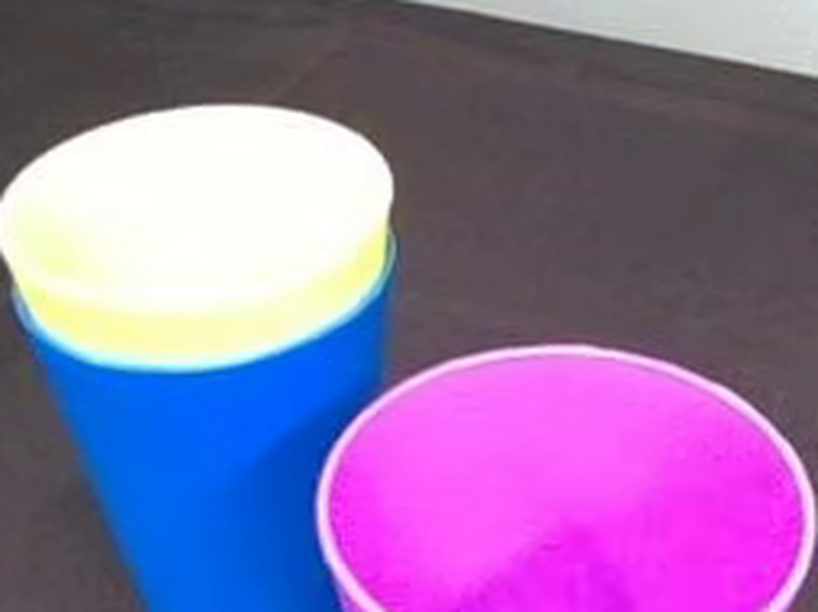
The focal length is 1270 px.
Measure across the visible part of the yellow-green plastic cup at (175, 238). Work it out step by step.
Physical size ≈ 5.8 cm
Opposite edges: (9, 262), (388, 208)
Size in the image = √((388 − 9)² + (262 − 208)²) = 383 px
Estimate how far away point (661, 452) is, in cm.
18.9
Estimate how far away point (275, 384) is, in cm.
19.5
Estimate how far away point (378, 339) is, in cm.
21.4
